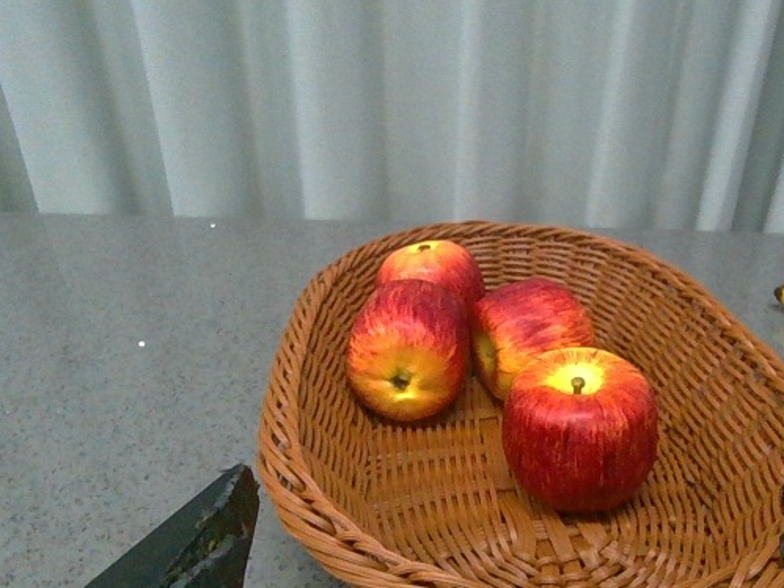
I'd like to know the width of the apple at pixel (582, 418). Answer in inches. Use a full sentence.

For the apple at pixel (582, 418), the width is 2.5 inches.

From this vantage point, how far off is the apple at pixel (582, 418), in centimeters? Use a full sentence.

The camera sees the apple at pixel (582, 418) at a depth of 24.5 centimeters.

